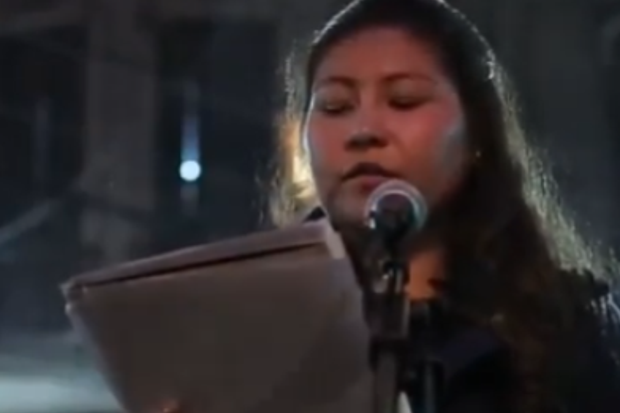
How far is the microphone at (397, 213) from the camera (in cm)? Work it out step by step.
Edge pixels: (369, 229), (419, 191)
Real size across the view ≈ 5.5 cm
Apparent size = √((419 − 369)² + (229 − 191)²) = 63 px
Focal length ≈ 3960 px
Depth = focal length × real size ÷ apparent size = 3960 × 5.5 ÷ 63 = 345.7 cm
